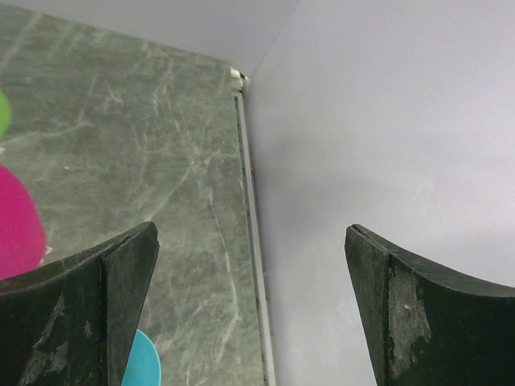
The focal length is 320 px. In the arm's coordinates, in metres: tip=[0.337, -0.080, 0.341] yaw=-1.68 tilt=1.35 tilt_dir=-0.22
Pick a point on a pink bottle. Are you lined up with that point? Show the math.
Pink bottle: at (22, 233)
Going straight down, the gripper lands at: (155, 299)
Gap right in the picture ≈ -0.113 m
Gap up in the picture ≈ 0.009 m
Picture right, in the arm's axes = (cos(yaw), sin(yaw)) = (cos(-1.68), sin(-1.68)) = (-0.109, -0.994)
Picture up, in the arm's axes = (-sin(yaw), cos(yaw)) = (0.994, -0.109)
Move = gap right × picture right + gap up × picture up = -0.113 × (-0.109, -0.994) + 0.009 × (0.994, -0.109) = (0.021, 0.111) m
Target = tip + move = (0.337, -0.080) + (0.021, 0.111) = (0.358, 0.031) m
Length of the move = √(0.021² + 0.111²) = 0.113 m
Lined up (within 0.02 m)? 0.113 ≥ 0.02, so no
